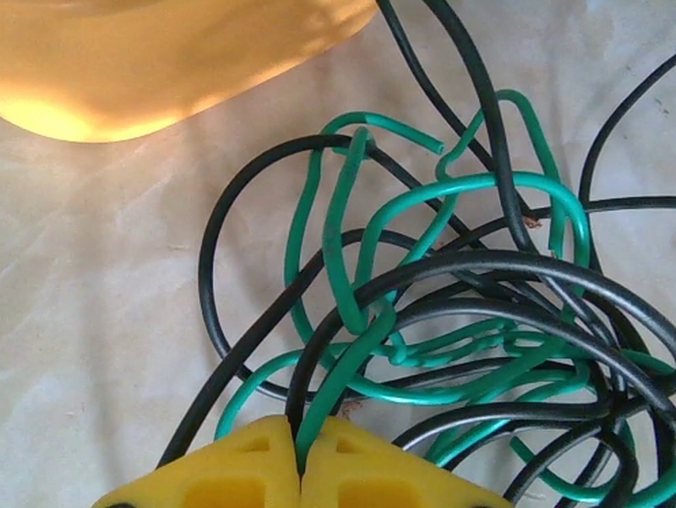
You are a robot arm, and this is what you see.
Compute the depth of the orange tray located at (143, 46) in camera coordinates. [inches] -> 4.3
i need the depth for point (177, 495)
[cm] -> 6.6
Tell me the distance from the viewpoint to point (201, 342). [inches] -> 5.3
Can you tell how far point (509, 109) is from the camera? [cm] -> 18.8
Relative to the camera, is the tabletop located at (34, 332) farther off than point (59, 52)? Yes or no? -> yes
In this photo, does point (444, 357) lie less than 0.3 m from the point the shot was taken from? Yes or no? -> yes
